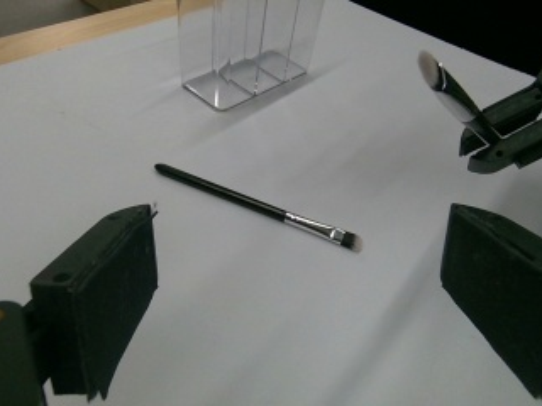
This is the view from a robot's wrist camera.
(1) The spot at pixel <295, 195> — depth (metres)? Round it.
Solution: 0.27 m
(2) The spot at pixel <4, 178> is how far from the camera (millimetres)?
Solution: 241 mm
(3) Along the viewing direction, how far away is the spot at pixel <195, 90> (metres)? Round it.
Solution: 0.33 m
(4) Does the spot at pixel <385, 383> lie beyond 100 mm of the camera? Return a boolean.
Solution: true
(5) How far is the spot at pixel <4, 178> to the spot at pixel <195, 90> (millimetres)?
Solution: 167 mm
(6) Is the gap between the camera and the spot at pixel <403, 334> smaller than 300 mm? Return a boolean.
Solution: true
